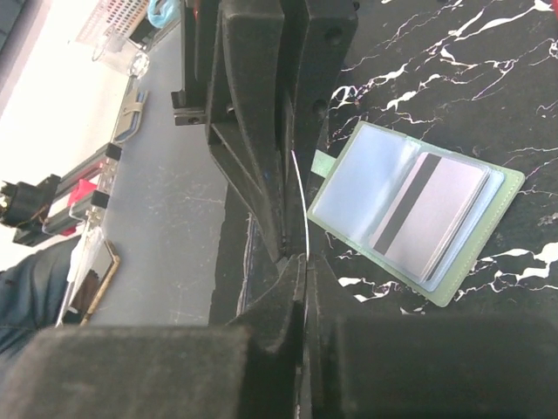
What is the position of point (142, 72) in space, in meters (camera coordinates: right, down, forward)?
(-0.309, -0.312, 0.894)

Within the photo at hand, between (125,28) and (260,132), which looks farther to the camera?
(125,28)

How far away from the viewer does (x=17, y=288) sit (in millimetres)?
1017

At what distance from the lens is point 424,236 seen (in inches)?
10.30

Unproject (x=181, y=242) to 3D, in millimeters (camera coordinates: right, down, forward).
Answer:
(-128, 44, 516)

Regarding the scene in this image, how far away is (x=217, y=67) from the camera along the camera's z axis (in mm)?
165

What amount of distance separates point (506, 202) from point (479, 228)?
0.079ft

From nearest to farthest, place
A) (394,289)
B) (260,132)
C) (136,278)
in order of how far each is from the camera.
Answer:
(260,132) < (394,289) < (136,278)

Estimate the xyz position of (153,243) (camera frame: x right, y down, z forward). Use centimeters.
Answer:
(-18.4, 5.1, 57.4)

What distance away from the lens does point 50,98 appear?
214.8cm

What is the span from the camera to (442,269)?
0.804 ft

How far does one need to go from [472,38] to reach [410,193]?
5.72 inches

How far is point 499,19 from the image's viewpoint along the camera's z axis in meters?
0.290

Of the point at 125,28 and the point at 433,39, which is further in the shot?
the point at 125,28

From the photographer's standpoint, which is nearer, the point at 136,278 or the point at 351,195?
the point at 351,195

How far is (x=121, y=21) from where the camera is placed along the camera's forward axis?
3.085 feet

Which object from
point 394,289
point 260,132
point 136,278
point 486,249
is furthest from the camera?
point 136,278

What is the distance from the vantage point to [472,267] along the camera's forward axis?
0.240 meters

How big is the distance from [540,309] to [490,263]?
0.040m

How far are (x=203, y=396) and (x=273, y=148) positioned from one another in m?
0.145

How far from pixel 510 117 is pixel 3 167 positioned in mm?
2267

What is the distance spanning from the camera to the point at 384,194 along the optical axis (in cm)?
29.7
